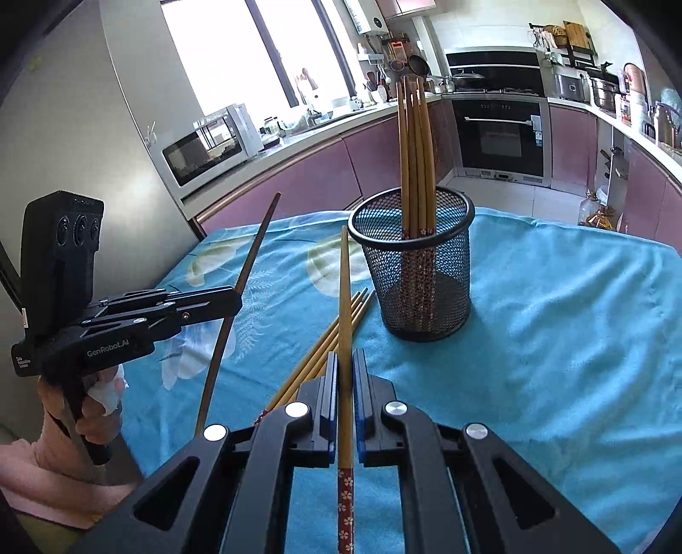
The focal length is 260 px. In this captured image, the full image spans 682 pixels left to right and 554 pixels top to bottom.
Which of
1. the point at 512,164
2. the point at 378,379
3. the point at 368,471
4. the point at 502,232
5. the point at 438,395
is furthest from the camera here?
the point at 512,164

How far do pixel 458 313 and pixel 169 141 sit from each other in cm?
101.0

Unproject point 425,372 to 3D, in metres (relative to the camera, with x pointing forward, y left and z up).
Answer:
(0.185, -0.063, -0.058)

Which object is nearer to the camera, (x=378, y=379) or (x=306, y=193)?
(x=378, y=379)

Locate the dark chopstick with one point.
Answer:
[243, 277]

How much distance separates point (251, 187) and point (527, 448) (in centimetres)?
91.2

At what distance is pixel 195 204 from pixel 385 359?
73.6cm

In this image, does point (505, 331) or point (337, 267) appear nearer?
point (505, 331)

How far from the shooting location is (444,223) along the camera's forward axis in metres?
0.189

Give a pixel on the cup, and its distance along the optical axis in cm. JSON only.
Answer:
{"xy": [422, 273], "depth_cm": 16.2}

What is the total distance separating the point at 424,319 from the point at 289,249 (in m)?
0.258

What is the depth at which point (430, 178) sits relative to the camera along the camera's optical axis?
0.183 meters

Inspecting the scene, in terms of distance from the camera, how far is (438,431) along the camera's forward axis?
68 millimetres

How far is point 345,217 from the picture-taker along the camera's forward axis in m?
0.385

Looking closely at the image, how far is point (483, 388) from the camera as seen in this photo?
159 mm

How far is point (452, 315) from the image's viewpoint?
0.629 ft

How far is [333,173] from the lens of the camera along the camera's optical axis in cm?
103.5

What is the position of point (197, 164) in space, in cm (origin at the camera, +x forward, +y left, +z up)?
(77.2, 53.7, 48.5)

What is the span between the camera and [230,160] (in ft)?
2.764

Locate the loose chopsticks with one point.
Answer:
(332, 335)
